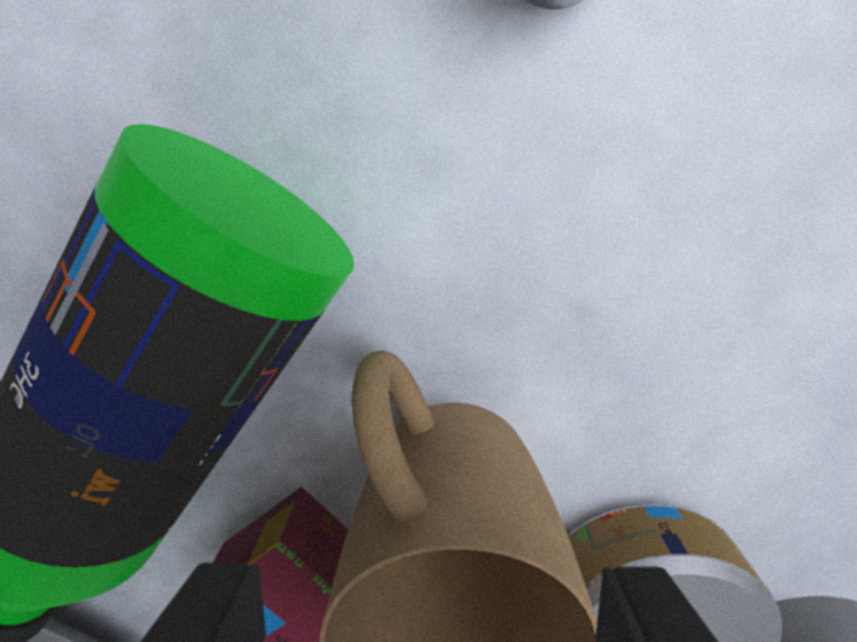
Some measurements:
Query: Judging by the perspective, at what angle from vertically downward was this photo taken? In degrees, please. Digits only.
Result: 20
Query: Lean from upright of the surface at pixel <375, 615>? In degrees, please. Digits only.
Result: 2
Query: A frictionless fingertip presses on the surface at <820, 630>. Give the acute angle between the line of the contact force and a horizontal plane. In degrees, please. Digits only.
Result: 0
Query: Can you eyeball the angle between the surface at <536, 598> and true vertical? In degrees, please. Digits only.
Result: 4
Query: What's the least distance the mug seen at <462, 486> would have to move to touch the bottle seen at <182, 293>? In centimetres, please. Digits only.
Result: 1.7
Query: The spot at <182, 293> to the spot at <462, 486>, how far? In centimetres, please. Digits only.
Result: 8.6
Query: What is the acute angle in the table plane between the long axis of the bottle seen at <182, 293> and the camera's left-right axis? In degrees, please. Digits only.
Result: 53
